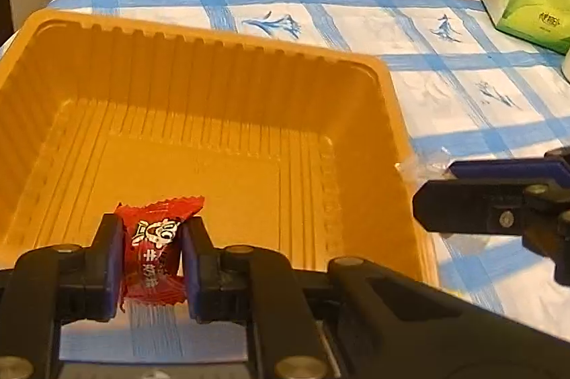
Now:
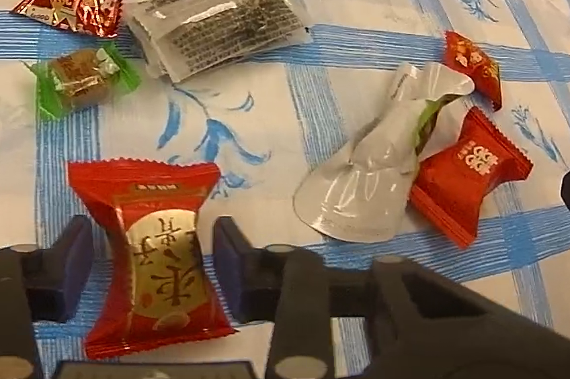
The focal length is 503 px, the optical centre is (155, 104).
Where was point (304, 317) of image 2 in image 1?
on the gripper
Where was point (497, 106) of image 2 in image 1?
out of view
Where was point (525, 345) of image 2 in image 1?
on the gripper
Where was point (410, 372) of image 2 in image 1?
on the gripper
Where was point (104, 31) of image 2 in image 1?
out of view
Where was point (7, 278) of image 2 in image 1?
on the gripper
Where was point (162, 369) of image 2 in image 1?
on the gripper
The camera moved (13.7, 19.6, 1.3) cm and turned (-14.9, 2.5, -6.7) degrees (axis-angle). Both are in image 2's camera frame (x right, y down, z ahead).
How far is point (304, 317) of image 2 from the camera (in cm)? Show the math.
Same point in image 1: it moves with the camera, so can't triangulate
Estimated depth ≈ 7.3 cm
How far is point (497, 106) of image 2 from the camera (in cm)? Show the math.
Same point in image 1: out of view, so can't triangulate
Estimated depth ≈ 24.4 cm
